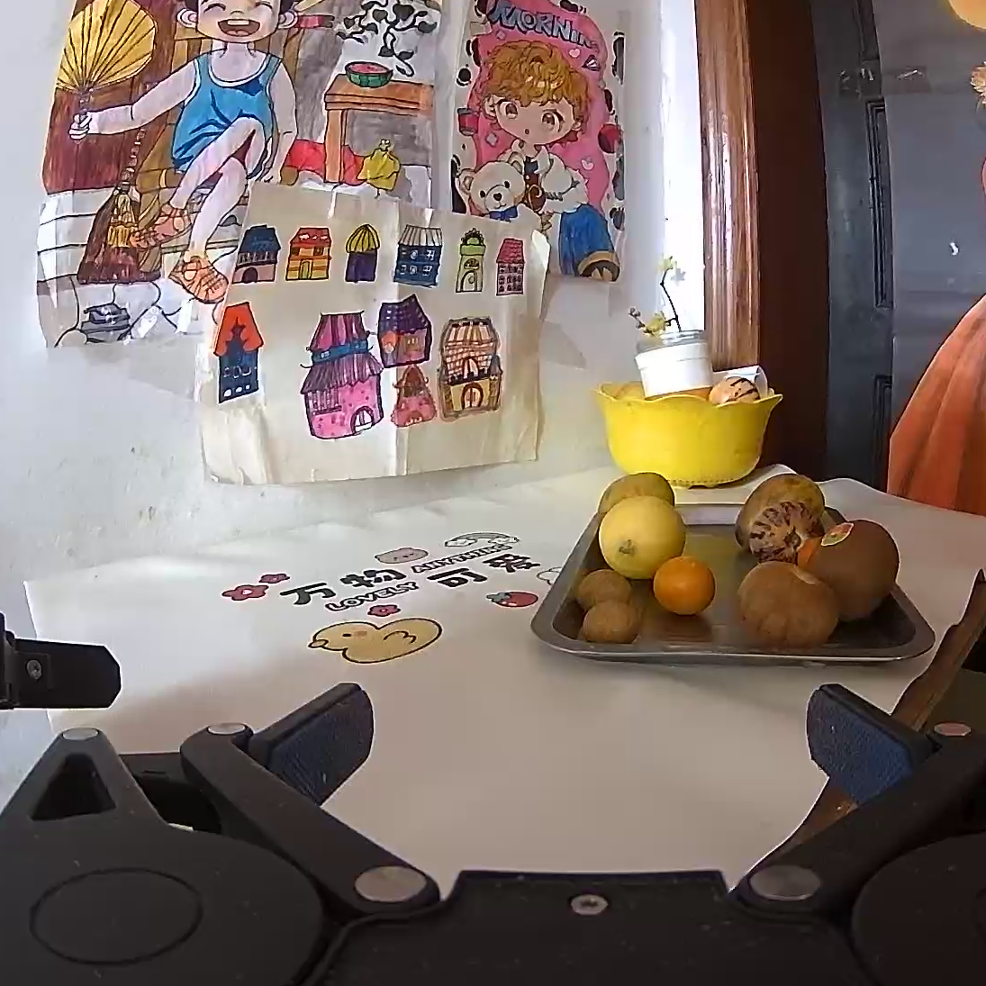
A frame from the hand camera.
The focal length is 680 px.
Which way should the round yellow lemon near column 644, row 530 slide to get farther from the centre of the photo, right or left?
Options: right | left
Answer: right
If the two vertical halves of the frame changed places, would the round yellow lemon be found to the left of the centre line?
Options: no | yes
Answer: yes
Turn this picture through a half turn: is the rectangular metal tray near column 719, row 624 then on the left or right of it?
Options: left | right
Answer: left
